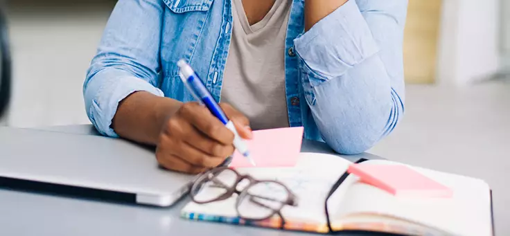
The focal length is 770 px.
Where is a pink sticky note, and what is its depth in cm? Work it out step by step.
Position in the image: (400, 180)
Edge pixels: (348, 167), (452, 194)
Size in pixels = √((452 - 348)² + (194 - 167)²) = 107 px
True size ≈ 11.0 cm
Distance from the camera = focal length · true size / size in pixels = 770 · 11.0 / 107 = 79.2 cm
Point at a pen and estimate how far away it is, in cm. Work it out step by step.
Position in the image: (210, 104)
Edge pixels: (179, 61), (255, 165)
Size in pixels = √((255 - 179)² + (165 - 61)²) = 129 px
True size ≈ 13.8 cm
Distance from the camera = focal length · true size / size in pixels = 770 · 13.8 / 129 = 82.4 cm
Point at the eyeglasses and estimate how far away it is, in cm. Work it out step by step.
Position in the image: (248, 194)
Edge pixels: (194, 182), (296, 204)
Size in pixels = √((296 - 194)² + (204 - 182)²) = 104 px
True size ≈ 10.6 cm
Distance from the camera = focal length · true size / size in pixels = 770 · 10.6 / 104 = 78.5 cm
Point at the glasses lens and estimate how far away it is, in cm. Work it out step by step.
Position in the image: (262, 200)
Edge pixels: (238, 210), (286, 190)
Size in pixels = √((286 - 238)² + (210 - 190)²) = 52 px
True size ≈ 5.2 cm
Distance from the camera = focal length · true size / size in pixels = 770 · 5.2 / 52 = 77.0 cm
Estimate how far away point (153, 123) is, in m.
0.970
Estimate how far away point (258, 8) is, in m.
1.198
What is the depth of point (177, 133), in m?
0.868
